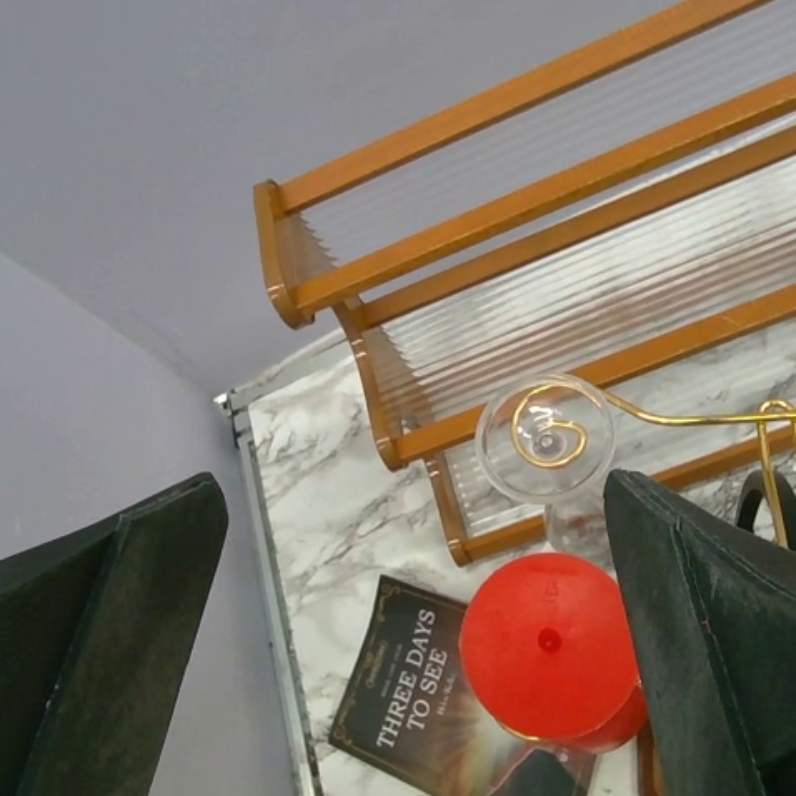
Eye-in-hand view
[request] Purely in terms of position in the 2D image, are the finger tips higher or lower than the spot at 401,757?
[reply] In the 2D image, the finger tips appear higher than the spot at 401,757.
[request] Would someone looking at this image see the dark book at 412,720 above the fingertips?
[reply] No.
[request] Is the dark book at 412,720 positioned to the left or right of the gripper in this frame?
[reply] It's left for the dark book at 412,720.
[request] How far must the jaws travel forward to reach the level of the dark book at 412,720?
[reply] 0.060 meters in the pointing direction.
